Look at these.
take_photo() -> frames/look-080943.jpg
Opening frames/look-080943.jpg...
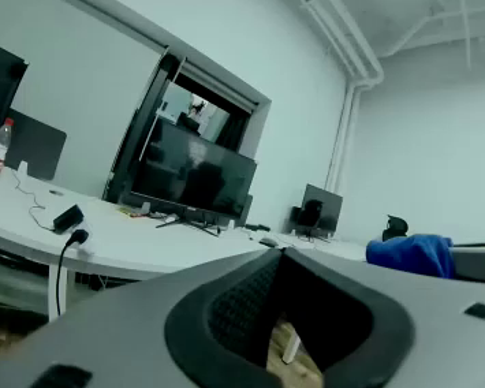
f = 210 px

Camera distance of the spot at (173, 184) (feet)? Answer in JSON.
{"result_ft": 3.3}
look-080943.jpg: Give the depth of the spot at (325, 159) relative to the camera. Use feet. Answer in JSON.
{"result_ft": 6.7}
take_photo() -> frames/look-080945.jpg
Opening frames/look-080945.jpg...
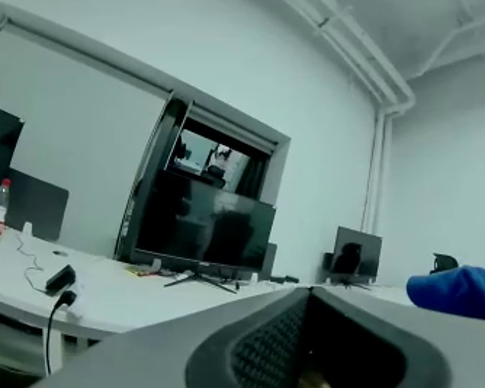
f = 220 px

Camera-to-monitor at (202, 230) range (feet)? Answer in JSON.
{"result_ft": 3.4}
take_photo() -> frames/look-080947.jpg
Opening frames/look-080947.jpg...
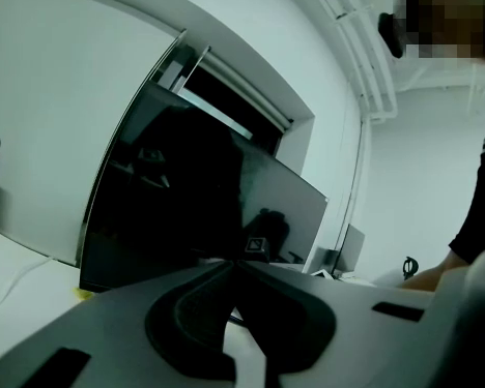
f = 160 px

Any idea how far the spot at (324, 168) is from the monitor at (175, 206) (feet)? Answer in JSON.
{"result_ft": 3.5}
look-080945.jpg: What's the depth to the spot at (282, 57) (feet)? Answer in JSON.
{"result_ft": 5.0}
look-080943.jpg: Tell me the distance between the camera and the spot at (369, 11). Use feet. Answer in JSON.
{"result_ft": 5.1}
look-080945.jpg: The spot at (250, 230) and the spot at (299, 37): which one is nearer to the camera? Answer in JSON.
{"result": "spot at (250, 230)"}
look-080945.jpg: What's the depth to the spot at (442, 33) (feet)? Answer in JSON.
{"result_ft": 4.6}
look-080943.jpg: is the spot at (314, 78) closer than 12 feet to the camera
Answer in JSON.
{"result": true}
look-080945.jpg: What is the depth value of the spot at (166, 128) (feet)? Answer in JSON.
{"result_ft": 4.6}
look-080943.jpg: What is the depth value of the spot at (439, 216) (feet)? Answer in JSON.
{"result_ft": 4.8}
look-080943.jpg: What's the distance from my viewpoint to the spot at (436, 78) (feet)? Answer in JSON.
{"result_ft": 4.8}
